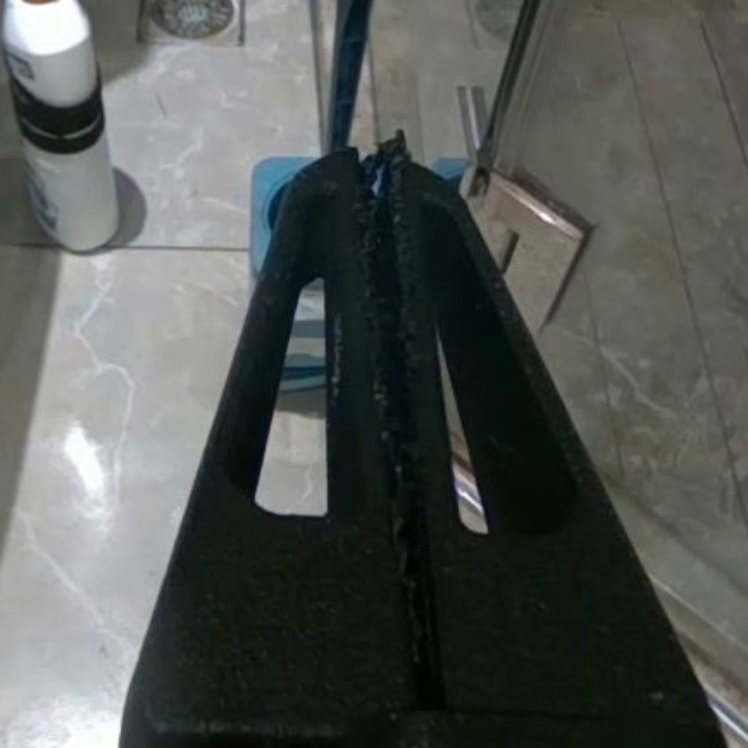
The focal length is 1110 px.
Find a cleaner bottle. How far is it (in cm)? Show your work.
Location: (43, 19)
Opposite edges: (14, 105), (99, 89)
Span in pixels = √((99 − 14)² + (105 − 89)²) = 86 px
True span ≈ 6.1 cm
Depth = focal length × true span ÷ span in pixels = 1110 × 6.1 ÷ 86 = 78.7 cm
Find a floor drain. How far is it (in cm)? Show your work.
Location: (190, 2)
Opposite edges: (142, 6), (240, 9)
Span in pixels = √((240 − 142)² + (9 − 6)²) = 98 px
True span ≈ 9.6 cm
Depth = focal length × true span ÷ span in pixels = 1110 × 9.6 ÷ 98 = 108.7 cm
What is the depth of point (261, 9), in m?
1.054
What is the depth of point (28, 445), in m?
0.800
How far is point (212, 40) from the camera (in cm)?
103.6
